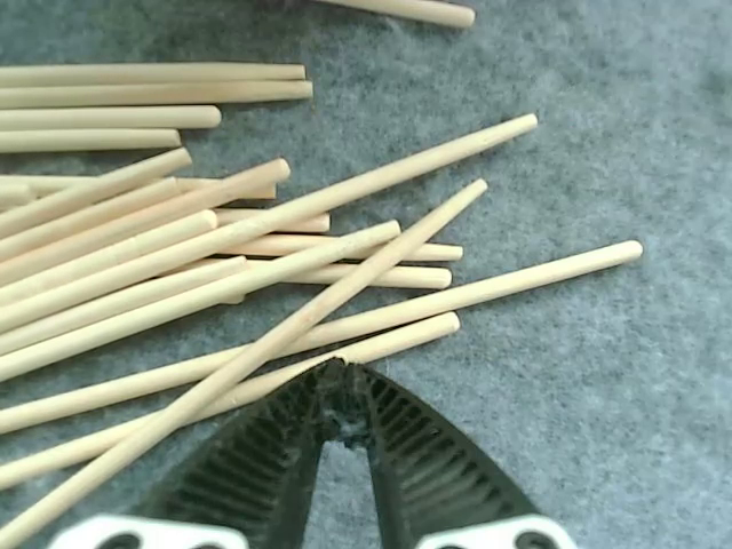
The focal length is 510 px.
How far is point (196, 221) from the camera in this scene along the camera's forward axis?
5.16 inches

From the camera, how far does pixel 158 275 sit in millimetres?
132

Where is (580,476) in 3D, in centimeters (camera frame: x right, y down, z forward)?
(5.5, 5.5, 14.0)

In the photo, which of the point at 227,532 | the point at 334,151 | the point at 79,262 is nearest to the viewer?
the point at 227,532

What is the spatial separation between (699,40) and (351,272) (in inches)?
5.39

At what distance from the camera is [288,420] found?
103 mm

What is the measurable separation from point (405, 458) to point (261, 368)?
5.7 cm

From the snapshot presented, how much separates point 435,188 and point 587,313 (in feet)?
0.185

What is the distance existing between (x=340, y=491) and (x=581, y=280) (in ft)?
0.291

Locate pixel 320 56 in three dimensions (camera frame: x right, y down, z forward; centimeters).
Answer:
(-1.7, -6.4, 15.2)

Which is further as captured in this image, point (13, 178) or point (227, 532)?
point (13, 178)

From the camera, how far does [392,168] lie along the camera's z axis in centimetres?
14.2

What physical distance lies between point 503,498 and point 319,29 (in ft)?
0.442

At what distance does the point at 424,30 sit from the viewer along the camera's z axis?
0.515 ft

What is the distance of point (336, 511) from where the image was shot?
13.3 cm

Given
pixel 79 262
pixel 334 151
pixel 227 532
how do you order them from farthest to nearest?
pixel 334 151 > pixel 79 262 > pixel 227 532

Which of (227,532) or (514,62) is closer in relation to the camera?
(227,532)

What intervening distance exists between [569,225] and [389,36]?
0.256 feet

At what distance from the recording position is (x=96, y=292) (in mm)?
127

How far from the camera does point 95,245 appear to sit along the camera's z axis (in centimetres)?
12.9

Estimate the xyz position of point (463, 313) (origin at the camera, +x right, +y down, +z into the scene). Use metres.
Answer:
(0.024, 0.011, 0.144)

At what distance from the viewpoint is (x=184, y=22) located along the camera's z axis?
0.149 metres

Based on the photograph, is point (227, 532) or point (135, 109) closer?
point (227, 532)
